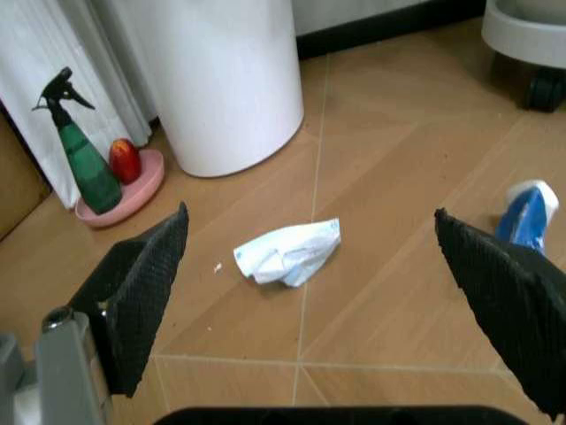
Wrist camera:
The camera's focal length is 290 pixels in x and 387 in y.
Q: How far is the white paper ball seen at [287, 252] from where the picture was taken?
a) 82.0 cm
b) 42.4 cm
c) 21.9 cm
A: b
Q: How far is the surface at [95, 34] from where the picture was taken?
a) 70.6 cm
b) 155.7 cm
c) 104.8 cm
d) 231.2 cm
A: a
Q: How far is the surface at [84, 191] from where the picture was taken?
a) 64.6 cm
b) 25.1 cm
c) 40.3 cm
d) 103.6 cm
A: a
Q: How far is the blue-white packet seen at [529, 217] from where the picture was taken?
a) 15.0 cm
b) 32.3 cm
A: b
